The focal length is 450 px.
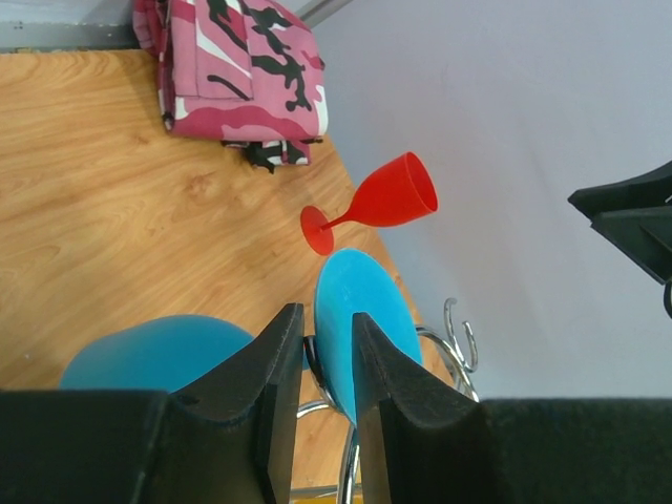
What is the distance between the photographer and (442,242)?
2.832ft

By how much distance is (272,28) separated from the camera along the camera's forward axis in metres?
0.556

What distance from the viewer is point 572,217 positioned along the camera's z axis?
76.7 cm

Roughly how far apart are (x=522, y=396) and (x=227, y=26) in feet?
2.864

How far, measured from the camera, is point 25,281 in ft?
0.982

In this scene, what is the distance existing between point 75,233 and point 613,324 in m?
0.861

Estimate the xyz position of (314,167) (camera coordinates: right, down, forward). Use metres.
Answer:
(-0.034, -0.130, 0.701)

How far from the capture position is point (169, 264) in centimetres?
40.7

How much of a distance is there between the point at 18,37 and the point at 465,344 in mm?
859

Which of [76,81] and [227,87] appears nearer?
[76,81]

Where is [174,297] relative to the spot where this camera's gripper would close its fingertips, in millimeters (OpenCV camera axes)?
(-140, 21, 250)

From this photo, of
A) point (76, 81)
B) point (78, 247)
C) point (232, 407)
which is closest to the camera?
point (232, 407)

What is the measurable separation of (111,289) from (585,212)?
40.2 cm

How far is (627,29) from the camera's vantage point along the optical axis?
0.642 m

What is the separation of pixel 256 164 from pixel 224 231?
114mm

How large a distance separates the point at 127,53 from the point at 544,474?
51.5 centimetres

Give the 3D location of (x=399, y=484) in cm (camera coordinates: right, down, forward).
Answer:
(0.8, 3.0, 5.8)

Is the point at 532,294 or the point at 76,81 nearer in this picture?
the point at 76,81

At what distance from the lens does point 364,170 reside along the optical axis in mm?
858

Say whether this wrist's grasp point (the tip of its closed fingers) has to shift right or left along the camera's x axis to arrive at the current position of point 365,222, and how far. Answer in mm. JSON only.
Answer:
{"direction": "right", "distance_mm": 42}

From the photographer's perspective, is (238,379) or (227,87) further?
(227,87)

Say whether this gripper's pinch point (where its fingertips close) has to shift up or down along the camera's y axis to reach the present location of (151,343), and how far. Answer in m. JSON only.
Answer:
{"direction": "down", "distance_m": 0.023}

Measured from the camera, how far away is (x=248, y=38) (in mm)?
492

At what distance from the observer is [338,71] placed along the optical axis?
799 millimetres

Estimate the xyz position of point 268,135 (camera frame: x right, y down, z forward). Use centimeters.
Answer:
(-8.0, -13.6, 53.3)

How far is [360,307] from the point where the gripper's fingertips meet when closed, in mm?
26

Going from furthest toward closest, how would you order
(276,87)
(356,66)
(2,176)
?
(356,66), (276,87), (2,176)
